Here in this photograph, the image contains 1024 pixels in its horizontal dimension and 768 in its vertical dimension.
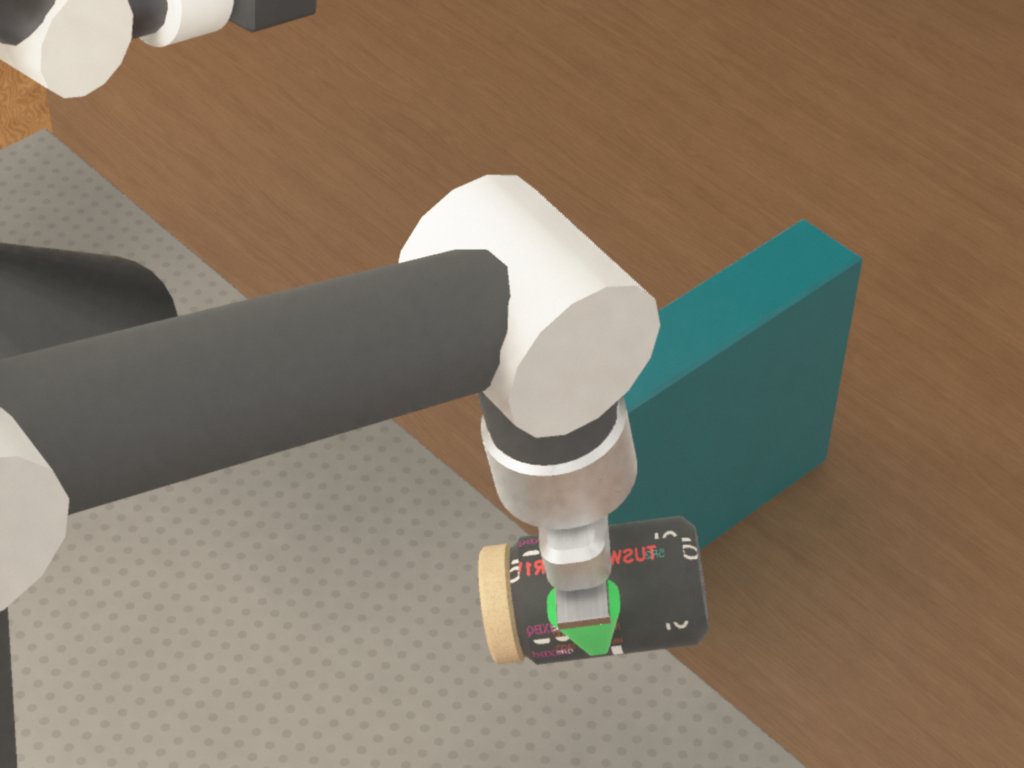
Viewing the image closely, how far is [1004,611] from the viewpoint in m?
2.176

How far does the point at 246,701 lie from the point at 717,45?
1764mm

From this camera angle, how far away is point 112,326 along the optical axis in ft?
3.297

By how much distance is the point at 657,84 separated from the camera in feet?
9.064

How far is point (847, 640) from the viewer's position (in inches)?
84.47

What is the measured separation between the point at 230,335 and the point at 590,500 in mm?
226

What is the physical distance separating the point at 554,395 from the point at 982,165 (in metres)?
1.868

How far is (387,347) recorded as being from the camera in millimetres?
841

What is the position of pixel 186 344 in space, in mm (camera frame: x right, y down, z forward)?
(-117, -14, 795)

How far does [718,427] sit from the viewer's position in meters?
2.095

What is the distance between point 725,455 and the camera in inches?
84.19

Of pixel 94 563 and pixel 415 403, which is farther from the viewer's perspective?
pixel 94 563

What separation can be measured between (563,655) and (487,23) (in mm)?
1885

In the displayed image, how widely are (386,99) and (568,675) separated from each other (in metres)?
1.588

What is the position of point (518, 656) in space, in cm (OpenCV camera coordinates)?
(0.3, 13.1, 106.0)

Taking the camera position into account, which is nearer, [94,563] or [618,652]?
[618,652]

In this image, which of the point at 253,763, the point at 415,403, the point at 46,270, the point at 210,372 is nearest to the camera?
the point at 210,372

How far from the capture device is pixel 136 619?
4.123 feet

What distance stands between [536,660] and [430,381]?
0.244 meters

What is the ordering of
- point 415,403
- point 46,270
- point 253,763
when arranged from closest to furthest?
point 415,403 → point 46,270 → point 253,763

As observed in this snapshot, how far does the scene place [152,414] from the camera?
30.54 inches

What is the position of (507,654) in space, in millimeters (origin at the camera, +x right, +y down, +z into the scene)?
(-2, 129, 1058)
